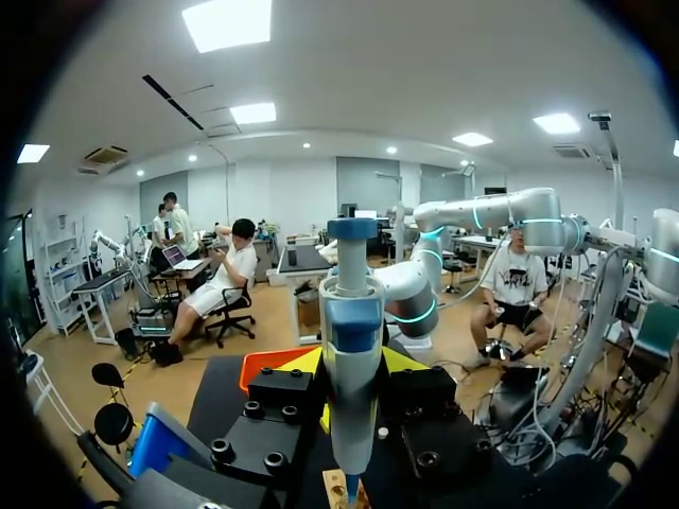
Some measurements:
The depth of the spot at (x=333, y=85) is one hundred eighty-eight centimetres.
The spot at (x=410, y=227) lies at roughly five hundred nine centimetres from the camera.
The 3D distance between the spot at (x=505, y=367) and the spot at (x=504, y=353) comes to twenty-one centimetres.
Of the spot at (x=361, y=111) and the spot at (x=505, y=367), the lower depth value goes to the spot at (x=505, y=367).
By my estimate, the spot at (x=224, y=115) is two hundred twelve centimetres from the camera.
Along the camera's viewing axis, the spot at (x=536, y=217) is forty-two centimetres out.
Measured from the camera, the spot at (x=504, y=353) is one hundred sixty centimetres away.
The segment joining the spot at (x=536, y=217) and the spot at (x=224, y=115) has a length of three hundred twenty-nine centimetres.
